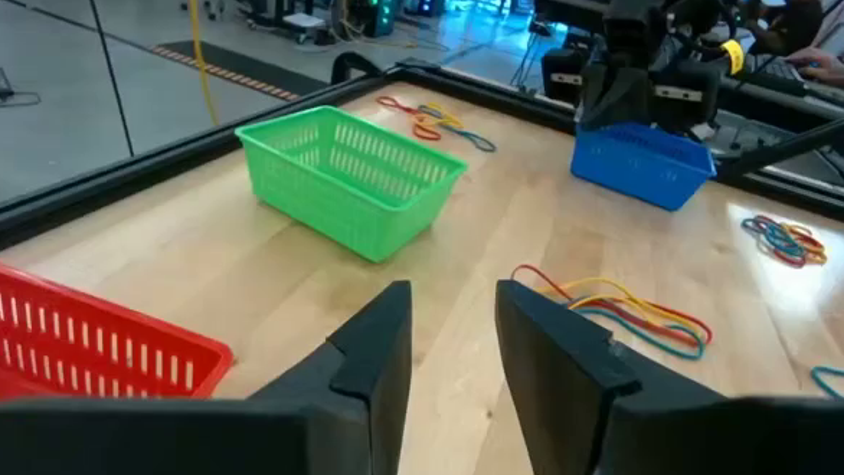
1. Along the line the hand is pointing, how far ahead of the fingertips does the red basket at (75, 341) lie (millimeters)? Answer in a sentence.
Along the gripper's pointing direction, the red basket at (75, 341) lies ahead of the fingertips by 73 millimeters.
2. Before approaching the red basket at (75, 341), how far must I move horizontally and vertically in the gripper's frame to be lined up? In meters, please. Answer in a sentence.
To line the gripper up with the red basket at (75, 341) in its own frame, it should move 0.154 meters left and 0.058 meters down.
